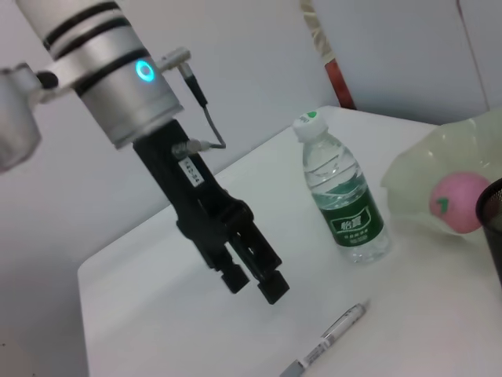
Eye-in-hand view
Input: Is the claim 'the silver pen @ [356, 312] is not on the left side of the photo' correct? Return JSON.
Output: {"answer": "yes"}
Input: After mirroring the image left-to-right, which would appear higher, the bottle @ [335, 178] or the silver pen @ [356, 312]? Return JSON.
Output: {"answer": "the bottle"}
